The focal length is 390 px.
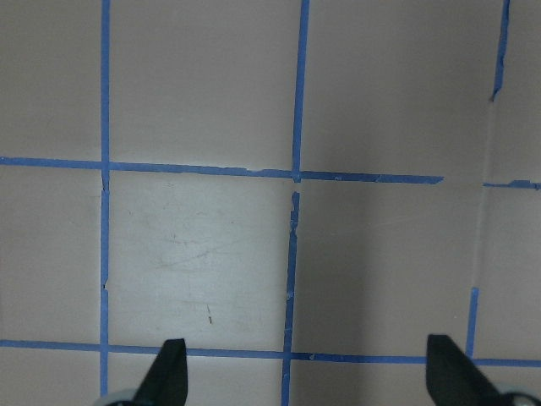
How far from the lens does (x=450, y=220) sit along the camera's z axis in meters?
0.502

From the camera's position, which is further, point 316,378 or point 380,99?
point 316,378

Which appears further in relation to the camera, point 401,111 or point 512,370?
point 512,370

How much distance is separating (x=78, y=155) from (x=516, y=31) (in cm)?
56.3

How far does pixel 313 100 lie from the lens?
1.595 ft

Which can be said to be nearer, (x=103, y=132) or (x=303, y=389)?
(x=103, y=132)

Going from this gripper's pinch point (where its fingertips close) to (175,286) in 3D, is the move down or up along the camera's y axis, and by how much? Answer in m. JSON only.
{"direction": "down", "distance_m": 0.049}

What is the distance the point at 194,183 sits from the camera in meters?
0.497

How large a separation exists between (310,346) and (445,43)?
0.419 metres

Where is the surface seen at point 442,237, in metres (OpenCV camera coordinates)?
(0.218, 0.042, 0.505)

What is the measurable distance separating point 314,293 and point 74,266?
312 mm

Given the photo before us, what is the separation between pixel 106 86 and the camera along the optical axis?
48.4cm

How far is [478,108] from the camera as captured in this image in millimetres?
488

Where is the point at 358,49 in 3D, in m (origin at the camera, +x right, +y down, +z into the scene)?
(0.105, -0.190, 0.480)

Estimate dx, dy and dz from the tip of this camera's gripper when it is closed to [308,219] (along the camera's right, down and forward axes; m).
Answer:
(0.034, -0.038, 0.342)

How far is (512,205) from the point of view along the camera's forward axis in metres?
0.500

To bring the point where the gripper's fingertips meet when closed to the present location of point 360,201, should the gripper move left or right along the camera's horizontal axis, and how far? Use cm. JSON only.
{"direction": "right", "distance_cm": 9.9}

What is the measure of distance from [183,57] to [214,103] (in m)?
0.066

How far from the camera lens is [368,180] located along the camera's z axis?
497 mm

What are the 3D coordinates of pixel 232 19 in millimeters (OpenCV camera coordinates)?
(-48, -225, 476)

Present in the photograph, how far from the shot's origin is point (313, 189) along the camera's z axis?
0.498 meters

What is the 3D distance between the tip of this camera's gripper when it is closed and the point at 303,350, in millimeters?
385

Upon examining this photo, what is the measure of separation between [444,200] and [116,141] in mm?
421

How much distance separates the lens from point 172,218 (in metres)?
0.501

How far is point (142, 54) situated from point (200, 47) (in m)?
0.072
